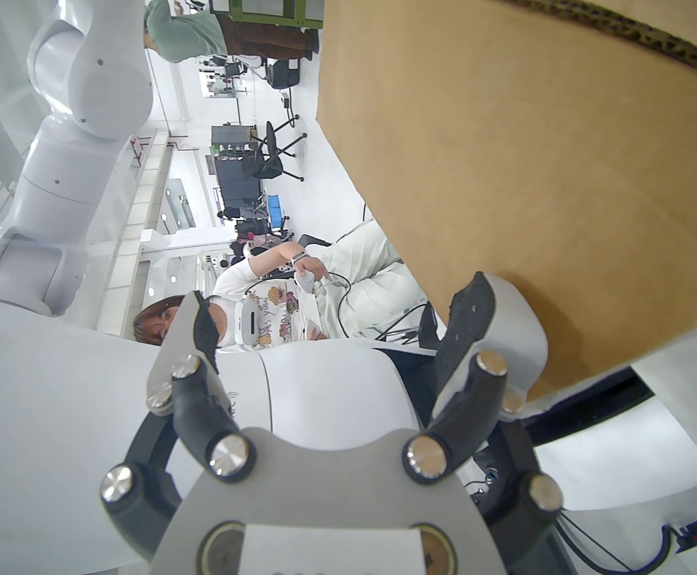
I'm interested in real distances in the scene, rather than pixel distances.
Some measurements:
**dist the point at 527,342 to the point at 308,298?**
95.9 centimetres

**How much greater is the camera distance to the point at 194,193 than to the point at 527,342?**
533.2 centimetres

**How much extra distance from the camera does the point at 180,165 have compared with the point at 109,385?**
501.0 centimetres

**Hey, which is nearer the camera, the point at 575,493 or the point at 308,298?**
the point at 575,493

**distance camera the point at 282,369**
32.2 centimetres

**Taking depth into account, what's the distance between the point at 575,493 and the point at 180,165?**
671.5 centimetres

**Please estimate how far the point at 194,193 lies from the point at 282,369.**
621.8 centimetres

